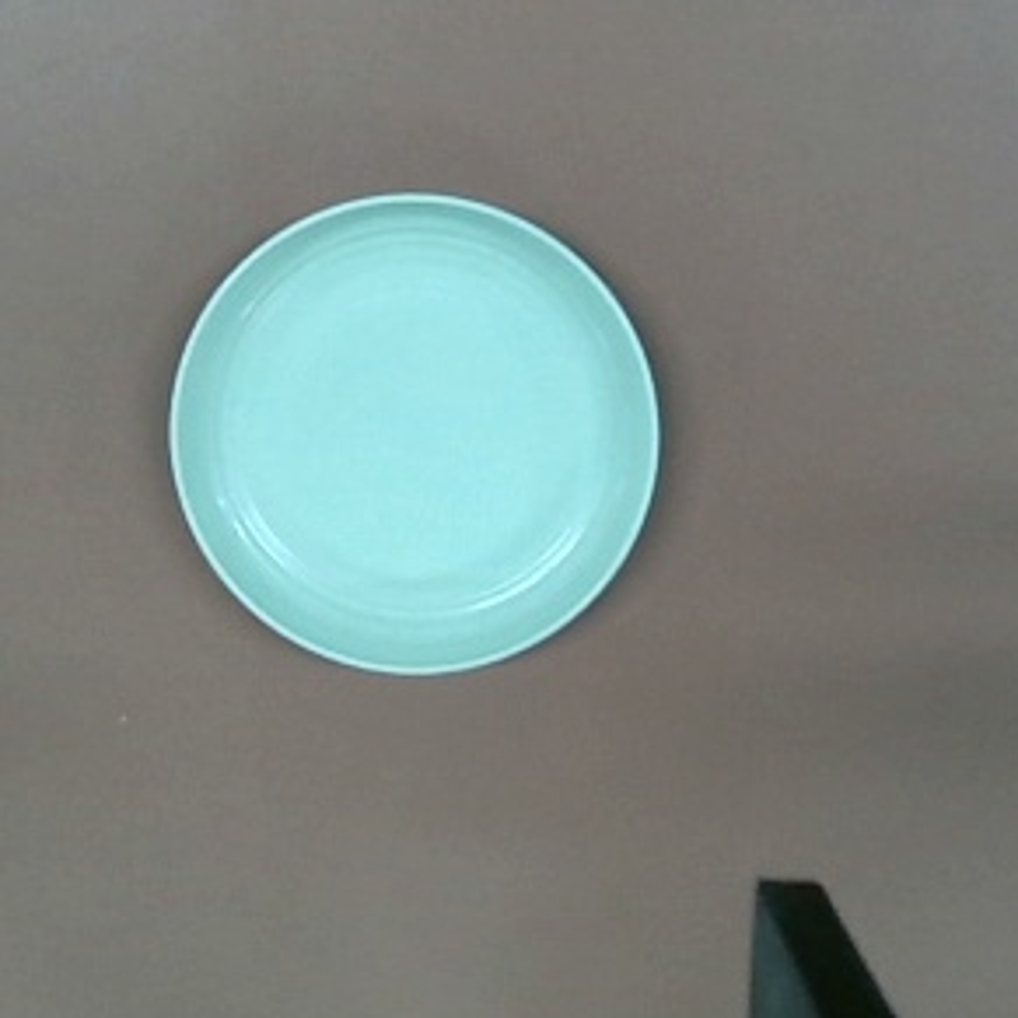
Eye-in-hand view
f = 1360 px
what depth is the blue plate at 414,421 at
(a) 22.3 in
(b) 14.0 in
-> a
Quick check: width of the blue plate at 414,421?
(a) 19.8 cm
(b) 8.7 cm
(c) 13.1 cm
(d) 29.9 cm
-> a
